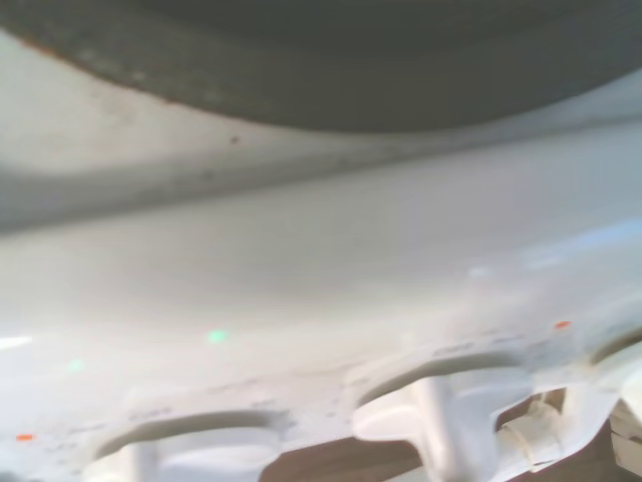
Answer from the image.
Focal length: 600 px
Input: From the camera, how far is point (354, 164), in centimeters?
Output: 11.6 centimetres
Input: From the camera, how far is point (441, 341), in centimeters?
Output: 13.3 centimetres
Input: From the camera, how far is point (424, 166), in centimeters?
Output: 10.7 centimetres
